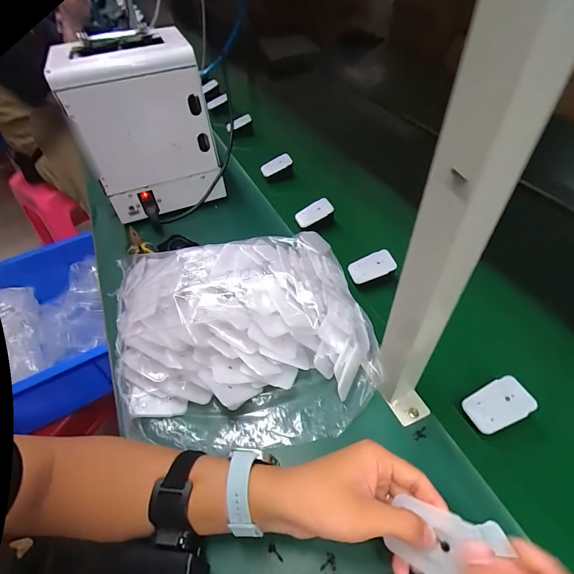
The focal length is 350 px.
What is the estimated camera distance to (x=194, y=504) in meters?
0.307

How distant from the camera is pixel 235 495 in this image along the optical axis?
29.8 cm

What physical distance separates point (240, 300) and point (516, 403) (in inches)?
13.26

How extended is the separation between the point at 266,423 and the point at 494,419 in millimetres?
259

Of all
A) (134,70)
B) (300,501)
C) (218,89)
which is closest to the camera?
(300,501)

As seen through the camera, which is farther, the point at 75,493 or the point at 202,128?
the point at 202,128

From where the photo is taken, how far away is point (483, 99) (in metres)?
0.188

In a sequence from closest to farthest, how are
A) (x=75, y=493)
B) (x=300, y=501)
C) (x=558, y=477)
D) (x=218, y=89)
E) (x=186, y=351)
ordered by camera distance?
(x=300, y=501), (x=75, y=493), (x=186, y=351), (x=558, y=477), (x=218, y=89)

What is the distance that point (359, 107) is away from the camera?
1.397m

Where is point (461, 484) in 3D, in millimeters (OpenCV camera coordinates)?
(185, 210, 373)

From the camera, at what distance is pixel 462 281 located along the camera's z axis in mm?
287

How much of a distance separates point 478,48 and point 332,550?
16.03 inches

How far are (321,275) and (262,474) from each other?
0.882ft

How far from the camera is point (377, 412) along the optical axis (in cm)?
41.9

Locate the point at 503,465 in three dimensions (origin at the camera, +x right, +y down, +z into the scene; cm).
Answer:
(38.0, 31.3, 61.6)

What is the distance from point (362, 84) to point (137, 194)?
1.068 meters

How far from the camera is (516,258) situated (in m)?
0.743

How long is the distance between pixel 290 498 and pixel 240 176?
615mm

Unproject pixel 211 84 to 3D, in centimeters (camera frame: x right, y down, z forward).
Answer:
(-24.1, -64.9, 112.8)

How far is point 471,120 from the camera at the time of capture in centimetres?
19.8

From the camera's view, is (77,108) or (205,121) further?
(205,121)

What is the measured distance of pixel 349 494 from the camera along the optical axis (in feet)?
0.901
